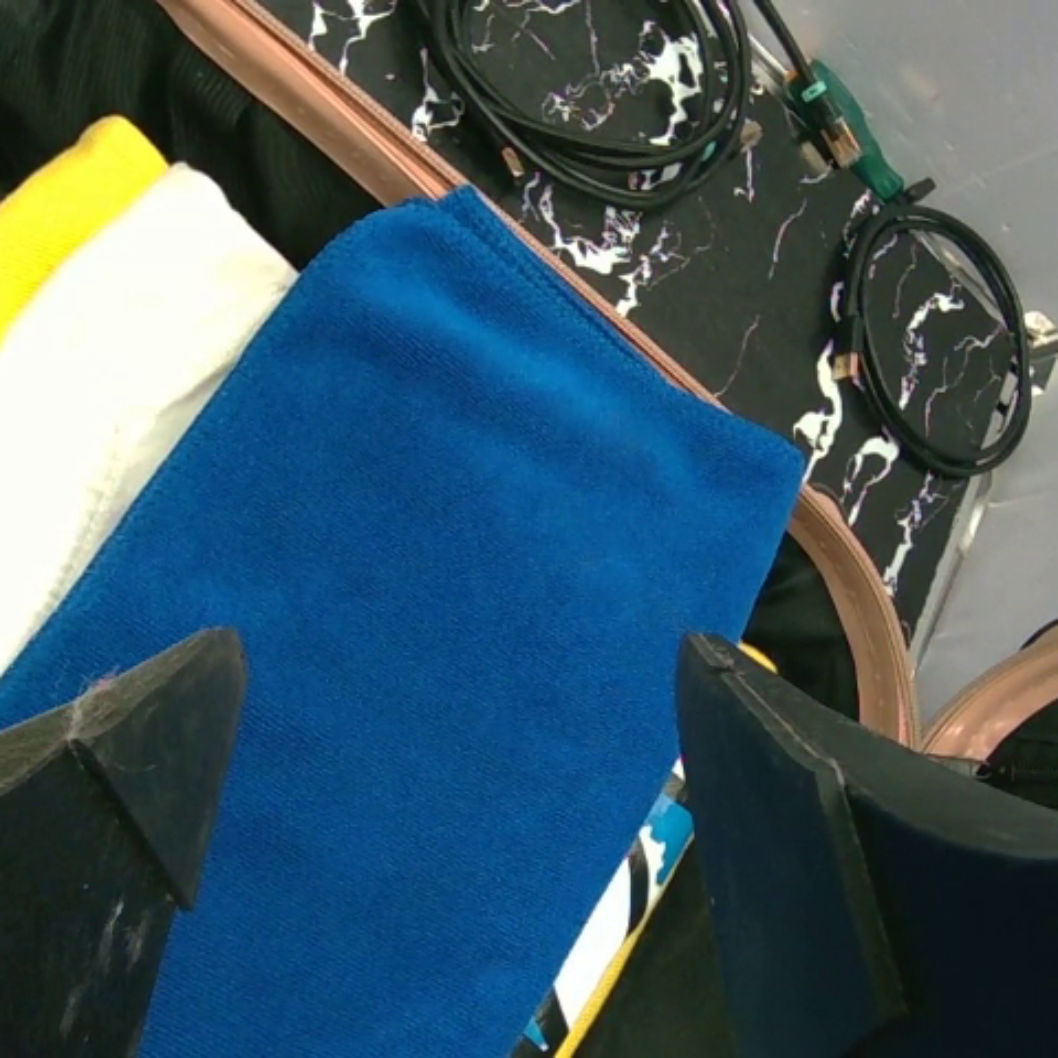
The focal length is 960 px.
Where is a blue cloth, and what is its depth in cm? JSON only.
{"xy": [450, 505], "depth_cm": 24.1}
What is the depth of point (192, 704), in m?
0.127
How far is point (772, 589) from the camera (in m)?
0.327
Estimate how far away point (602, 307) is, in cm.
27.2
